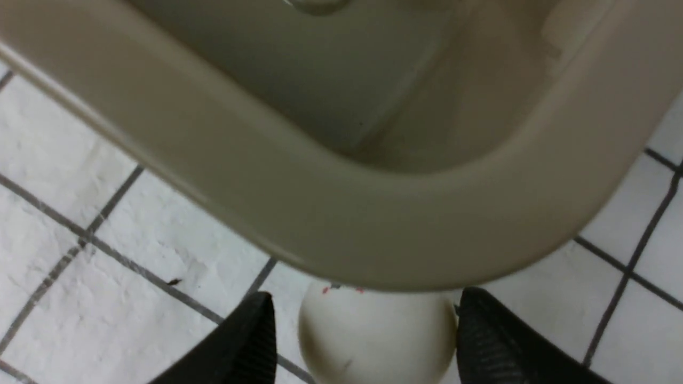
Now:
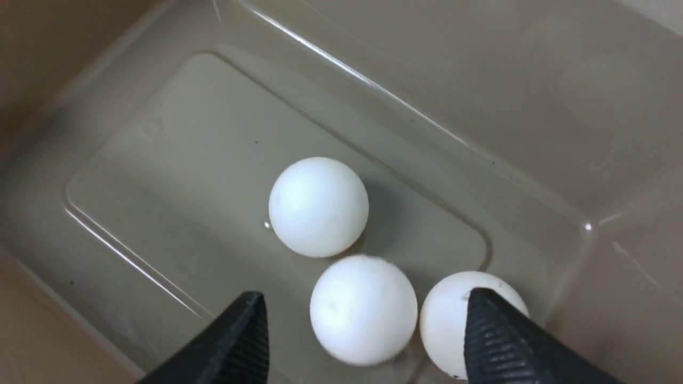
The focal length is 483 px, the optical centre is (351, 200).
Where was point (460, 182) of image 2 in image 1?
out of view
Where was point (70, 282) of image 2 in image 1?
out of view
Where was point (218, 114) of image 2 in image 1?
out of view
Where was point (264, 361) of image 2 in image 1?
on the gripper
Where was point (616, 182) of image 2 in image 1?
out of view
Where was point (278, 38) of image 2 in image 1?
out of view
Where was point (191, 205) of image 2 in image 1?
out of view
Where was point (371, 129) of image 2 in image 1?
out of view
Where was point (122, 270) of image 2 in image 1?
out of view
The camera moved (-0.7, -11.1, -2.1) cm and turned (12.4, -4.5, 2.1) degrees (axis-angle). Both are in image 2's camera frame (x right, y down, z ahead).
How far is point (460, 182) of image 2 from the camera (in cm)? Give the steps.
In image 1: out of view, so can't triangulate
Depth: about 21.8 cm
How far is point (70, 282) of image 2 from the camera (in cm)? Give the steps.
In image 1: out of view, so can't triangulate
Depth: about 19.8 cm
